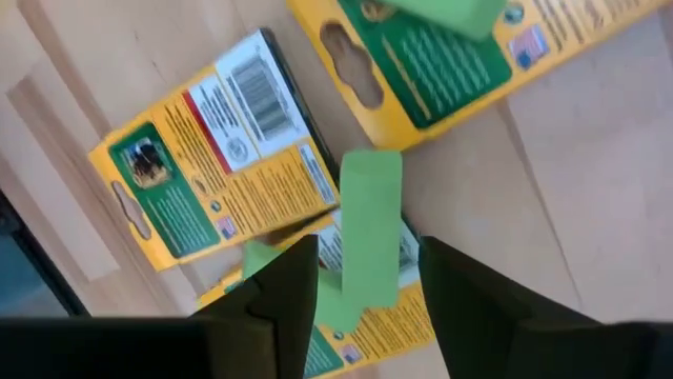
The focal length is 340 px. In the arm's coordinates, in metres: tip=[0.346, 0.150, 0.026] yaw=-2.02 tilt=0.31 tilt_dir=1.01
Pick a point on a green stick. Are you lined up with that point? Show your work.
Green stick: at (370, 227)
Where the gripper would land: (376, 234)
Error right in the picture ~ -0.002 m
Error up in the picture ~ 0.002 m
Picture right, in the arm's axes = (cos(yaw), sin(yaw)) = (cos(-2.02), sin(-2.02)) = (-0.434, -0.901)
Picture up, in the arm's axes = (-sin(yaw), cos(yaw)) = (0.901, -0.434)
Move = error right * picture right + error up * picture up = -0.002 * (-0.434, -0.901) + 0.002 * (0.901, -0.434) = (0.003, 0.001) m
Target = tip + move = (0.346, 0.150) + (0.003, 0.001) = (0.349, 0.151) m
Distance to move = sqrt(0.003**2 + 0.001**2) = 0.003 m
Lined up (within 0.02 m)? 0.003 < 0.02, so yes
